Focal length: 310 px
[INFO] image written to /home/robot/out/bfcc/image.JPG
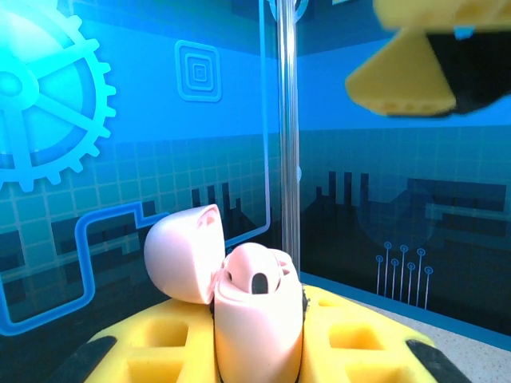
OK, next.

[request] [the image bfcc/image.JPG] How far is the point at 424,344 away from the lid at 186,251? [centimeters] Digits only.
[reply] 5.3
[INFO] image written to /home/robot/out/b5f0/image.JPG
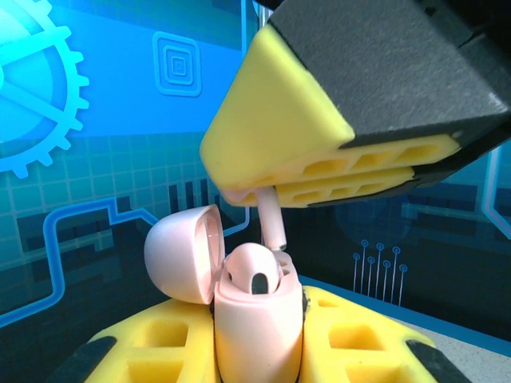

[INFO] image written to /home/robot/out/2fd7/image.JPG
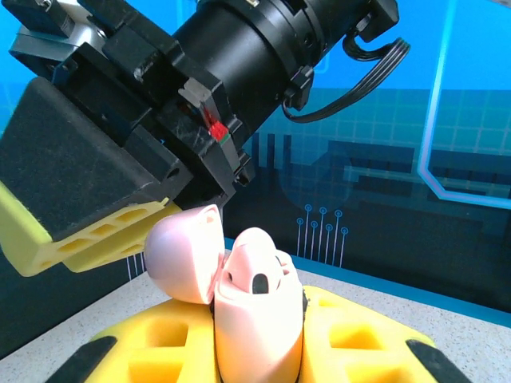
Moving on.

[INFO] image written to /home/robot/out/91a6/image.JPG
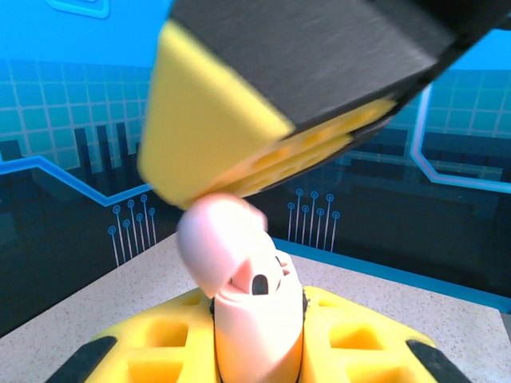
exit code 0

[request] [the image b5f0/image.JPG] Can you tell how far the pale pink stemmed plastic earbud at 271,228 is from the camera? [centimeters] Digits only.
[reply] 8.9
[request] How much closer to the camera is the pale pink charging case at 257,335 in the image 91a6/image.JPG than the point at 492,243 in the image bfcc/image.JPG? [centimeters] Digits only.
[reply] 54.1
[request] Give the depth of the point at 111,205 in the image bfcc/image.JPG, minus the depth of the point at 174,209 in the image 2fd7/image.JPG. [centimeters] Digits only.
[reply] 38.2
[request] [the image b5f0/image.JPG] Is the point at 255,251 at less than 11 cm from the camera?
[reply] Yes
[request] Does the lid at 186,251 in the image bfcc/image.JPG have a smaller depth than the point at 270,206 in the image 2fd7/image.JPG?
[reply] Yes
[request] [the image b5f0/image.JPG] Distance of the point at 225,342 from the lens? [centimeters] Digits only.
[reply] 6.6
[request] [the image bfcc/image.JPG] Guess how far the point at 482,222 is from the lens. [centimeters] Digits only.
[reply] 60.8
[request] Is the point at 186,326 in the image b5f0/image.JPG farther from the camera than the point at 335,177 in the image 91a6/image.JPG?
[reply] No
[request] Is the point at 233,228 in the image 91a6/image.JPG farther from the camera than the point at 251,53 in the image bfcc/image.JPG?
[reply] No
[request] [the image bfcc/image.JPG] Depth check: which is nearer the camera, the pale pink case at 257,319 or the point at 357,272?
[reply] pale pink case at 257,319
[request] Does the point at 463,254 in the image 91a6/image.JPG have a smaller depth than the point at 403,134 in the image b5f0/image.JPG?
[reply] No
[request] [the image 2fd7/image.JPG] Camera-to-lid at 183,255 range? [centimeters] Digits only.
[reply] 6.9
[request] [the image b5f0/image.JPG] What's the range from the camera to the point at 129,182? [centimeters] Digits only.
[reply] 57.2
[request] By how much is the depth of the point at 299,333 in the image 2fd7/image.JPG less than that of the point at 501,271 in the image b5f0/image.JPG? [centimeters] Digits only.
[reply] 52.3
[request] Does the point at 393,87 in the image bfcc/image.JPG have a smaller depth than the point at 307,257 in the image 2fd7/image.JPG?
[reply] Yes
